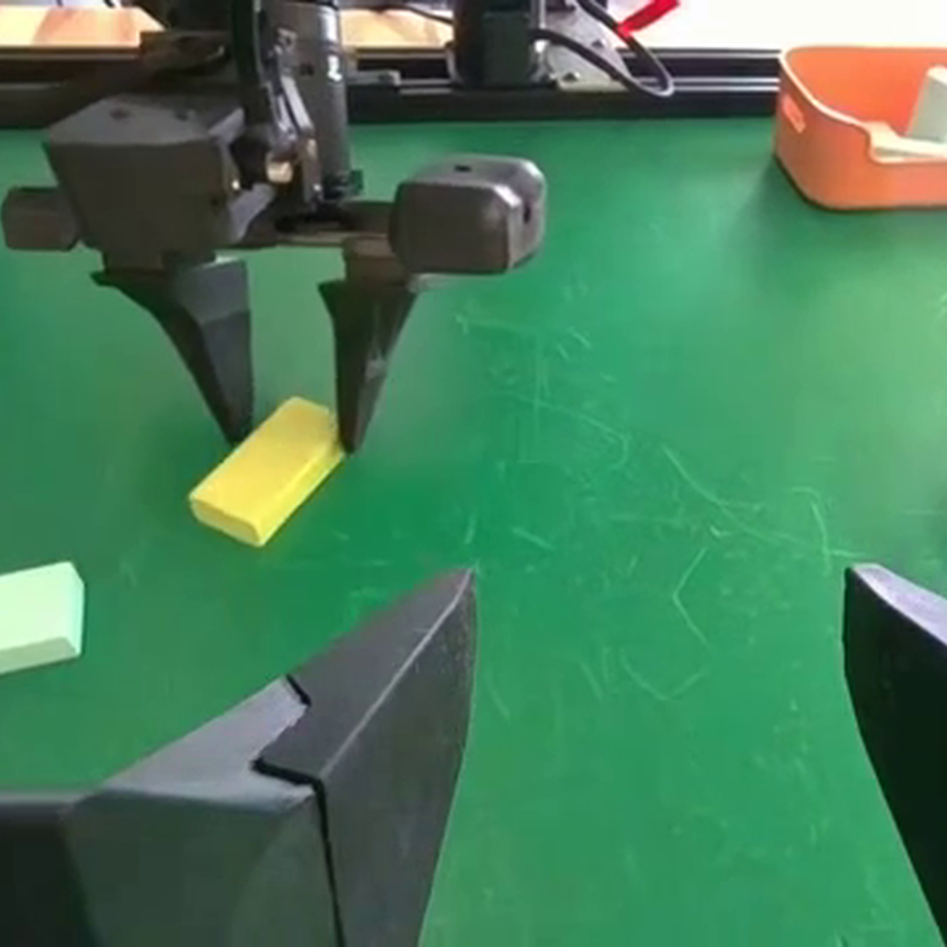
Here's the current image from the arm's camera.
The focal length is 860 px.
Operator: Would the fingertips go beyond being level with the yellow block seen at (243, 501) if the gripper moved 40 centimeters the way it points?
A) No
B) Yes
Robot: B
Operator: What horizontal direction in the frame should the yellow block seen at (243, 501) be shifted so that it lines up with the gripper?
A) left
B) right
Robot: B
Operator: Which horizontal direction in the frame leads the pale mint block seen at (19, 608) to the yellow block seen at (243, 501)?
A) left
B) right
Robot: B
